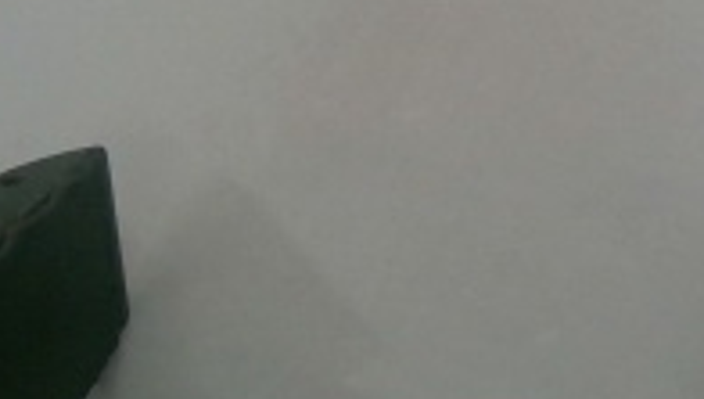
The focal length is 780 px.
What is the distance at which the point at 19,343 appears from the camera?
0.070 metres

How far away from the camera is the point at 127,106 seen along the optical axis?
0.113 metres

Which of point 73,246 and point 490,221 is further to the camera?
point 490,221

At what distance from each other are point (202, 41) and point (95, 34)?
16mm

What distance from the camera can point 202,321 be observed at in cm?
10.3

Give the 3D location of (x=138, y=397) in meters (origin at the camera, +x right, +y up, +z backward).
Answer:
(-0.025, -0.024, -0.100)

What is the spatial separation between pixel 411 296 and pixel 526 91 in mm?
33

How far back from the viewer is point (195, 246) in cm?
10.6

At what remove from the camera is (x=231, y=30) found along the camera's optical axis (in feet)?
0.382

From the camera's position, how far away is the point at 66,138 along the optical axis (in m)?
0.113

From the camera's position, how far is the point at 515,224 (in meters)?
0.101

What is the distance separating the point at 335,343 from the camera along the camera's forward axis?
10.0 cm

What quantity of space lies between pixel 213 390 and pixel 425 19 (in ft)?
0.192

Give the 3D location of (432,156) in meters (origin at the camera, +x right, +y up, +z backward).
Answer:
(0.011, 0.006, -0.106)

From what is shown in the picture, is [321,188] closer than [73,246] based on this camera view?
No

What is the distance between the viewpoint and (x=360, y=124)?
109mm

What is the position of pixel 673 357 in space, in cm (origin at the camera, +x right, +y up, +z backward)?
(4.0, -2.0, -9.5)

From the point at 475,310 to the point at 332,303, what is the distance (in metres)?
0.018

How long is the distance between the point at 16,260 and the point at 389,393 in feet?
0.155

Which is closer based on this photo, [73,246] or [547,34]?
[73,246]

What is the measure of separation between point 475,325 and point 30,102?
0.070 m
